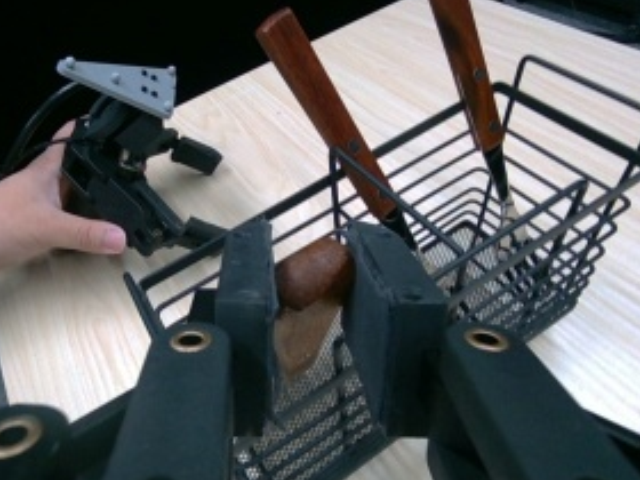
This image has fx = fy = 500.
For this image, determine the depth of the brown wooden utensil handle seen at (312, 270). No need to be exact. ~10 cm
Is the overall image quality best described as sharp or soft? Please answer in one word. Soft
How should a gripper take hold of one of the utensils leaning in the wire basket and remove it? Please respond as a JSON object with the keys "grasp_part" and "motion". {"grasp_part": "wooden handle", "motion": "lift upward along the handle until clear of the basket wires"}
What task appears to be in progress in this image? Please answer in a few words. Handling utensils at a wire basket
Compute the depth of the spot at pixel (387, 268) in camera coordinates. No need to be exact. ~9 cm
